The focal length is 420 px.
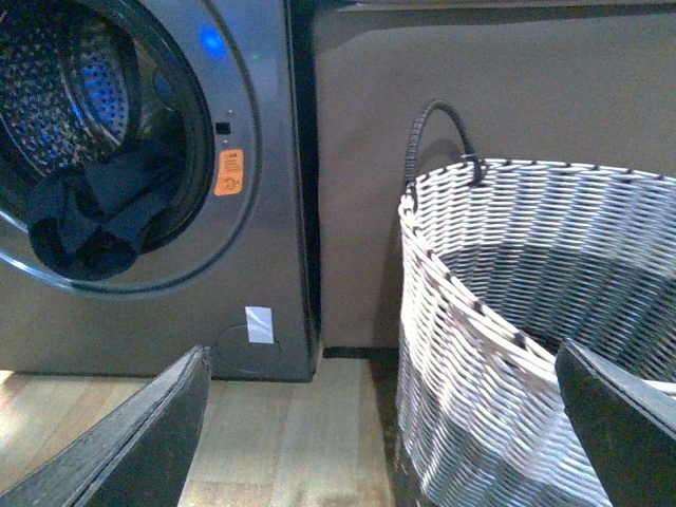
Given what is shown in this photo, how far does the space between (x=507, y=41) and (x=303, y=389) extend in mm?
608

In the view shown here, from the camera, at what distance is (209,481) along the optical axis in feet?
2.093

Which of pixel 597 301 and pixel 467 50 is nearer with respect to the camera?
pixel 467 50

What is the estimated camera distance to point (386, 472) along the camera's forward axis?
0.626 meters

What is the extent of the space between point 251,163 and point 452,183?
0.255 m

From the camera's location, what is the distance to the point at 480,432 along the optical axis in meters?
0.325

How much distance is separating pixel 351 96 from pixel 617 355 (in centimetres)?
53.4

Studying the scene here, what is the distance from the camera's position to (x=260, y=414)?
0.719 meters

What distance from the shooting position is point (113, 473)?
0.220ft

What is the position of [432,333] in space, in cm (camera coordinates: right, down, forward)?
(7.5, 5.9, 33.3)

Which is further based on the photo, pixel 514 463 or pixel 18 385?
pixel 18 385

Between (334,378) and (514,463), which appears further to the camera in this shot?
(334,378)

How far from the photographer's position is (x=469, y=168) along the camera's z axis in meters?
0.522

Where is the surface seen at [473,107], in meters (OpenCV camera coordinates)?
(0.158, -0.177, 0.489)

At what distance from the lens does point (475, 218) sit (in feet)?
1.855

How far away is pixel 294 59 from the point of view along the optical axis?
1.613 feet

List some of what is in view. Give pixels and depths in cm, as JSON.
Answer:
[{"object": "woven basket", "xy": [528, 265], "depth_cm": 60.7}]

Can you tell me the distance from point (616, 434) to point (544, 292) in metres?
0.598
